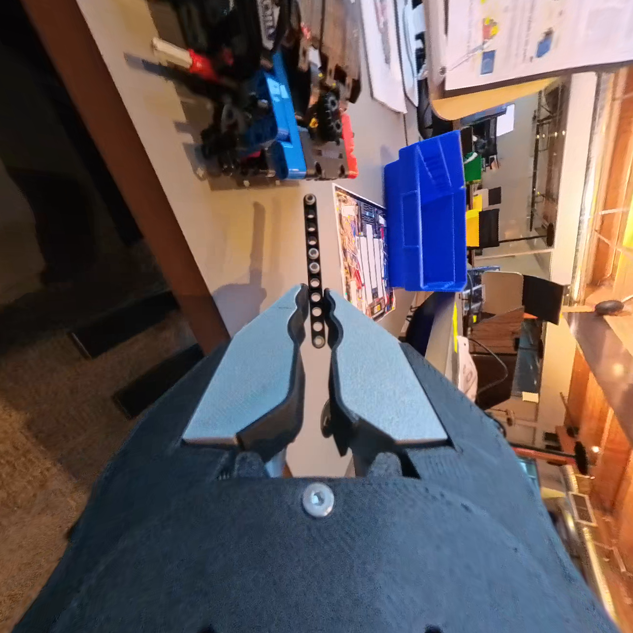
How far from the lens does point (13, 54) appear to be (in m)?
0.153

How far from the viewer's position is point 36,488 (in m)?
0.557

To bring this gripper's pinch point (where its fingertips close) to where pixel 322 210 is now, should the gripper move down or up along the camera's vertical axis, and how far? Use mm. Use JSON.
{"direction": "up", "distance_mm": 82}

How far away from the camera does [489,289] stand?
1845mm

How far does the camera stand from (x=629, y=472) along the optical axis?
4571mm

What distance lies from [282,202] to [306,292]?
0.092 metres

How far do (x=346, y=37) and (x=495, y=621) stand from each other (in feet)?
0.692

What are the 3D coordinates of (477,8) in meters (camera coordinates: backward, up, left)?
(-0.434, 0.504, -0.264)

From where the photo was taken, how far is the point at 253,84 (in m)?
0.112

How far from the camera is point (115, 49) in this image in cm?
10.2

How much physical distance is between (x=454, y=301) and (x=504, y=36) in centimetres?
45.8

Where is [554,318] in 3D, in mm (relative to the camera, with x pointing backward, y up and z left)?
(-1588, -13, -1424)

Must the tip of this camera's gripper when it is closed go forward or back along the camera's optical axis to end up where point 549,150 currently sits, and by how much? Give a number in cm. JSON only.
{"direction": "forward", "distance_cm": 483.9}

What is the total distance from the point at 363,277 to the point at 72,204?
0.482m

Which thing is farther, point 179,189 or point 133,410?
point 133,410

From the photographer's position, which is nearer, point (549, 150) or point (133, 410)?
point (133, 410)

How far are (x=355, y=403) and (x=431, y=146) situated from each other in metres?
0.425

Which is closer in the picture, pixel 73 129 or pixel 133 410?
pixel 73 129

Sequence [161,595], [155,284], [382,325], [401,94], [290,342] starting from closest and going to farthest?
[161,595] < [290,342] < [382,325] < [401,94] < [155,284]

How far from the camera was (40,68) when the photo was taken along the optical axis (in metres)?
0.145

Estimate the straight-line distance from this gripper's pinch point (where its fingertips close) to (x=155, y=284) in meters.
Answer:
0.803

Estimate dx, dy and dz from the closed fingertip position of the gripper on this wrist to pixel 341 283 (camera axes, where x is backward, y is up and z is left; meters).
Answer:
(-0.119, 0.020, -0.026)

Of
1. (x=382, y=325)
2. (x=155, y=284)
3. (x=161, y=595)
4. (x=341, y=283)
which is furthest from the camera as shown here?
(x=155, y=284)

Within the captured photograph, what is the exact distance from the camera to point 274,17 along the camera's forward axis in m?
0.098

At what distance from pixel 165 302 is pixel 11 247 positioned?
70.0 centimetres

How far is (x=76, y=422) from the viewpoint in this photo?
617mm

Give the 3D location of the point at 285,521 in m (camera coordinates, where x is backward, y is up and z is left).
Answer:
(-0.047, -0.036, 0.005)
